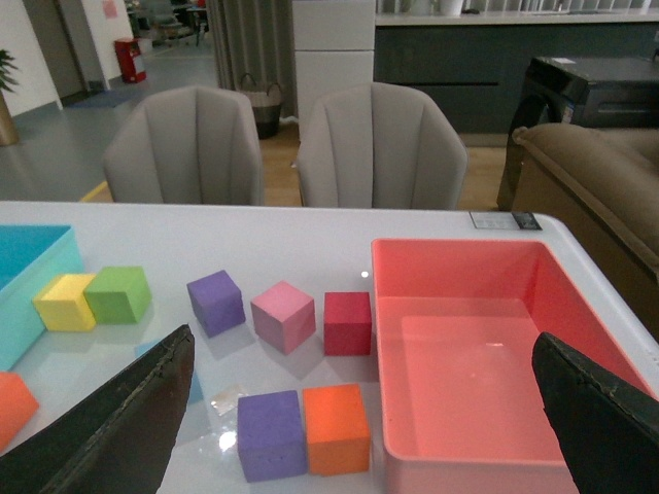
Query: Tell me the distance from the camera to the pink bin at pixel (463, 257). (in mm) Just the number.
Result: 601
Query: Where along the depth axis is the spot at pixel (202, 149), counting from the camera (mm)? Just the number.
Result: 1104
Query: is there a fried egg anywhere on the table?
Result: no, there isn't one
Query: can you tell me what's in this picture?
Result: a robot gripper's dark fingers reach over a white table with coloured blocks, a pinkish-red bin and part of a teal one, in a room with grey chairs and a brown couch-like seat.
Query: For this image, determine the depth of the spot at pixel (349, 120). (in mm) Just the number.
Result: 1031
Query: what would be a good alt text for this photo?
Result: colourful cubes and open bins sit on a white table, with two grey chairs behind it.
